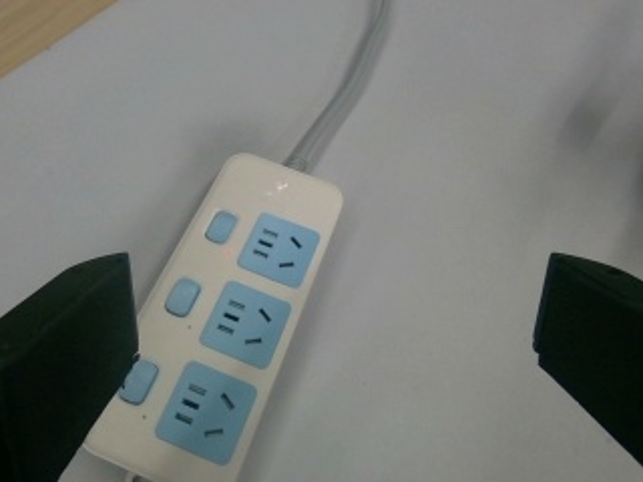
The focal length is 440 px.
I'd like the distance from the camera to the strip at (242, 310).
206 mm
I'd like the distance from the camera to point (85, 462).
195 mm
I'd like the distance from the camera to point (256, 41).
328 mm
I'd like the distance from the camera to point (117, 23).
317 mm
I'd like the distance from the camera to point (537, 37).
374 mm
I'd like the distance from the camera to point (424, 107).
323 mm
